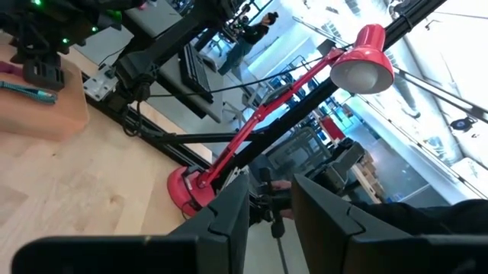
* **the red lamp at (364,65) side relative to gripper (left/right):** right
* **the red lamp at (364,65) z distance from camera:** 0.47 m
